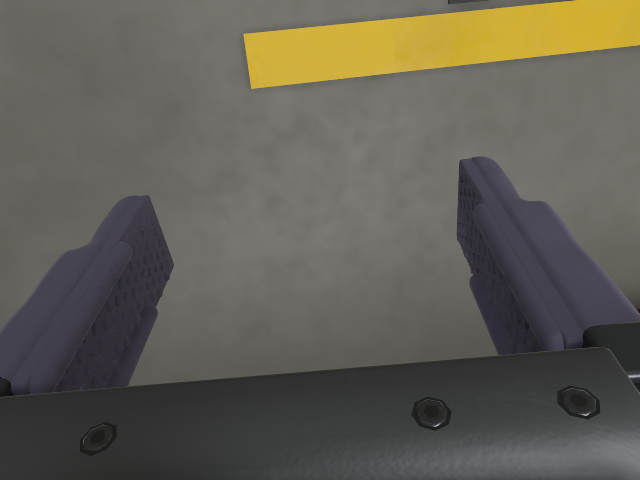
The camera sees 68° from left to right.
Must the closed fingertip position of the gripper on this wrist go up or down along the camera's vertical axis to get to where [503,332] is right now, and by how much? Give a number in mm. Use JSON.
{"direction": "down", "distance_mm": 30}

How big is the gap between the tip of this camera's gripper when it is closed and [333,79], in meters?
0.460

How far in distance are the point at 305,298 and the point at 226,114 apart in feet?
0.876

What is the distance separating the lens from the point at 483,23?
57.7 centimetres

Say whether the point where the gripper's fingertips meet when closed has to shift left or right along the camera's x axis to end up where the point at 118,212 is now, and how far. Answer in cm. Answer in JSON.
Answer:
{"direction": "left", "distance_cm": 5.4}

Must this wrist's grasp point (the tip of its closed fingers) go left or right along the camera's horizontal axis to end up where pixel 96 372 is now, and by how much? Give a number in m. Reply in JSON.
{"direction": "left", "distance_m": 0.047}

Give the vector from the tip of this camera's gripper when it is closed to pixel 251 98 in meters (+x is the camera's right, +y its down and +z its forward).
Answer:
(-0.078, -0.162, 0.419)

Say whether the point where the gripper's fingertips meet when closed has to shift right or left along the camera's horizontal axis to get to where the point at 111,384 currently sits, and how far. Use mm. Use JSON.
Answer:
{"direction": "left", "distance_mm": 46}

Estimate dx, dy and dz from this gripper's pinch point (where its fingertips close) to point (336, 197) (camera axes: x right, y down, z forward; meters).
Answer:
(0.026, -0.048, 0.473)

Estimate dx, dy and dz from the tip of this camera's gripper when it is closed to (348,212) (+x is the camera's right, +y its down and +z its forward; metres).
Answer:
(0.042, -0.029, 0.482)

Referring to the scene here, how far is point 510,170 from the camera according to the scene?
0.648m

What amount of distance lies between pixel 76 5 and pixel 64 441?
58.0 centimetres

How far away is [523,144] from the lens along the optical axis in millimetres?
639

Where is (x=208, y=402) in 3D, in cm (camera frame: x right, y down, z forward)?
(-1.5, 2.2, 6.5)

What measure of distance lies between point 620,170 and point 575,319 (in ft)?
2.323

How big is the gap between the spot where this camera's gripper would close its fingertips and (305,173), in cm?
46.4

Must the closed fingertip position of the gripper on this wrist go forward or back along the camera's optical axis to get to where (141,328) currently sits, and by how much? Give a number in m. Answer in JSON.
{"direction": "back", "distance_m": 0.023}

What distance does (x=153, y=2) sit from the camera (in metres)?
0.525

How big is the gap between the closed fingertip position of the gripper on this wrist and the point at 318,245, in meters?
0.491

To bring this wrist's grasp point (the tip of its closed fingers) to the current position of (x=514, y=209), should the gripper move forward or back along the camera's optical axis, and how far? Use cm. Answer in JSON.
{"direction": "back", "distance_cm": 4.0}
